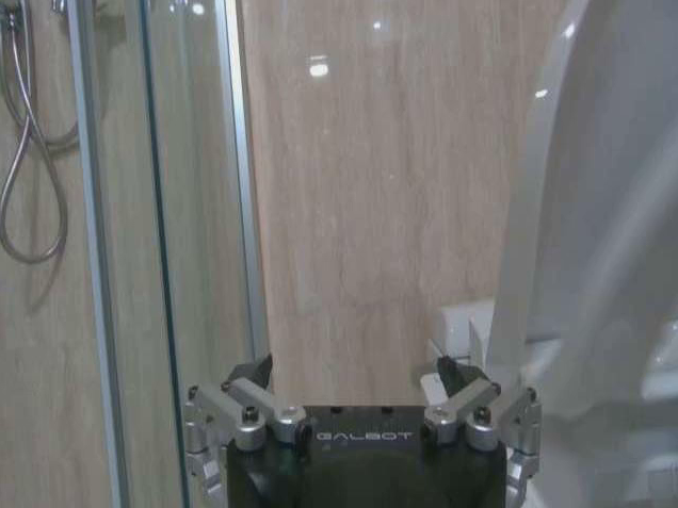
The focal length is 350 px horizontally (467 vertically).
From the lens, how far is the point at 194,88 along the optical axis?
72.9cm

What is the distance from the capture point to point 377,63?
0.799 m

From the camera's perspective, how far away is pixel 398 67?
792 millimetres

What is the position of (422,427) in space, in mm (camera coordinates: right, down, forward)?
(34, 53, 140)

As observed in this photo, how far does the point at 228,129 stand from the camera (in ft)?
2.581

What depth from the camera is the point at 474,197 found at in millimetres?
794

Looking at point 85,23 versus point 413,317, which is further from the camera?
point 413,317

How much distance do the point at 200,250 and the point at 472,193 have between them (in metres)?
0.611

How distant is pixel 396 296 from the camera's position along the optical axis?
0.796 m

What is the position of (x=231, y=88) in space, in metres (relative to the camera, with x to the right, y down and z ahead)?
(-0.242, -0.279, 0.782)

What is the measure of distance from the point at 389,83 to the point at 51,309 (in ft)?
2.869

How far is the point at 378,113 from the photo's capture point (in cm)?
79.9

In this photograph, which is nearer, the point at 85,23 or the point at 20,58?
the point at 85,23

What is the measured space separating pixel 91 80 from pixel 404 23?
64.5cm

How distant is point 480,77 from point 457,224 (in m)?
0.258

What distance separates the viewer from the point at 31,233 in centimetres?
80.1

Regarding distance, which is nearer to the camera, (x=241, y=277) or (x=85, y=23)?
(x=85, y=23)
